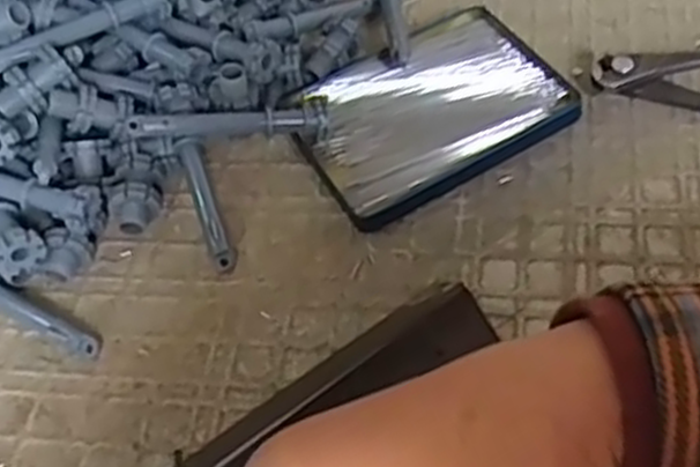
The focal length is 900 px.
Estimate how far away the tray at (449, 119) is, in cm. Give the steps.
Edge pixels: (316, 173), (536, 52)
Actual size ≈ 12.6 cm
Size in the image = sqrt((536 - 316)^2 + (173 - 52)^2) = 251 px
Distance from the camera = focal length * actual size / size in the image = 900 * 12.6 / 251 = 45.2 cm
